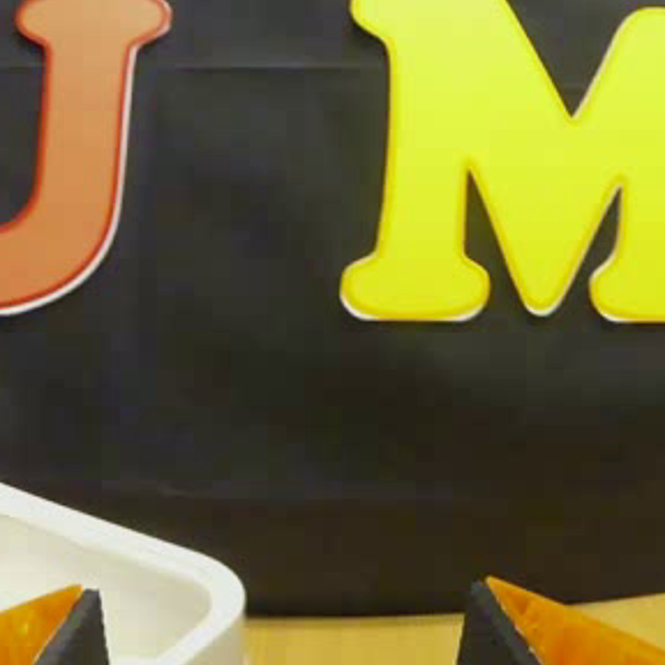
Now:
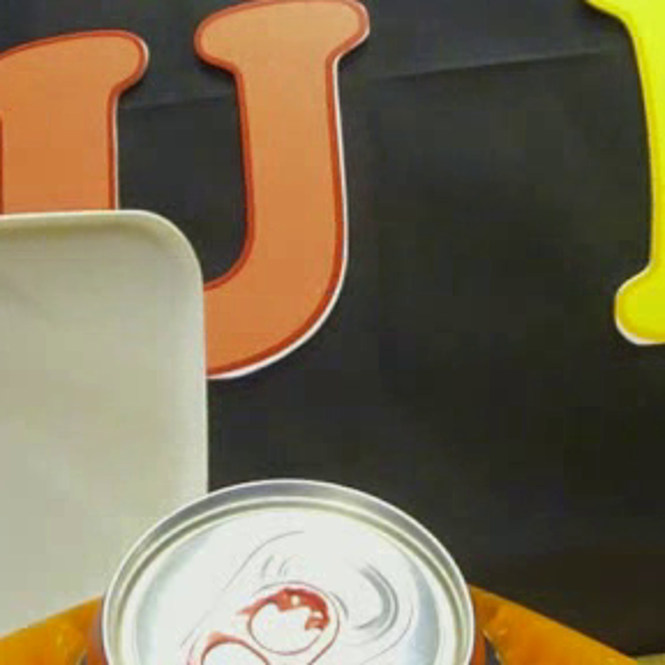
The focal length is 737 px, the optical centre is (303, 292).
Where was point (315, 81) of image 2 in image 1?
[114, 64]
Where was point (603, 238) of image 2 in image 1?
[339, 225]
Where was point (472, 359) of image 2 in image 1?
[211, 317]
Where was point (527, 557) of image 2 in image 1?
[252, 499]
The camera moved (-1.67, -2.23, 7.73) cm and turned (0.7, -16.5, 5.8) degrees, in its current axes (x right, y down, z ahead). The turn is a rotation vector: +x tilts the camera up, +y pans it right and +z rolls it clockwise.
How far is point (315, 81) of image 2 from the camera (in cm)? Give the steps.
Same point in image 1: (114, 64)
Lens distortion: too large to triangulate
Estimated depth ≈ 47.0 cm
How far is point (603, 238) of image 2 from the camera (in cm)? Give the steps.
Same point in image 1: (339, 225)
Lens distortion: too large to triangulate
Estimated depth ≈ 43.6 cm
